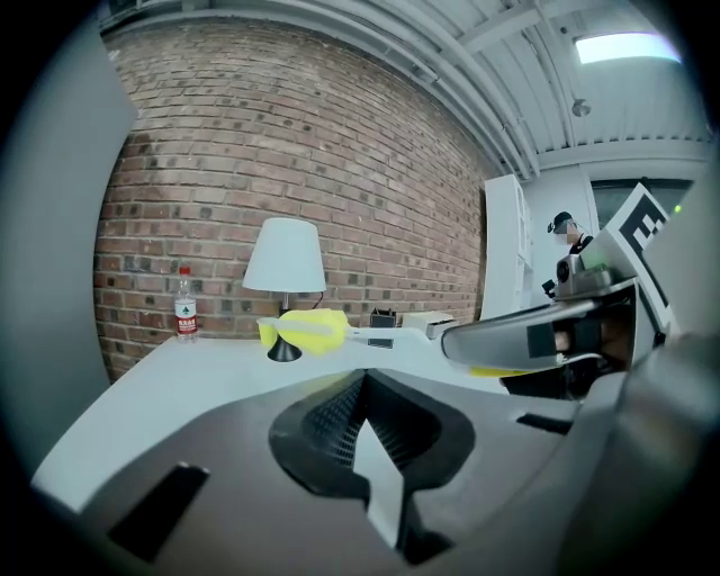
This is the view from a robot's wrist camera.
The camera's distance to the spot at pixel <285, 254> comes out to 35cm.
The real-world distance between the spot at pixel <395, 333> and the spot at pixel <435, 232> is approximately 94cm.
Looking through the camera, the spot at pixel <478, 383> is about 35cm away.
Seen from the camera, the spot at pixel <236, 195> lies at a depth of 44cm.
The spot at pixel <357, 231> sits 67cm from the camera.
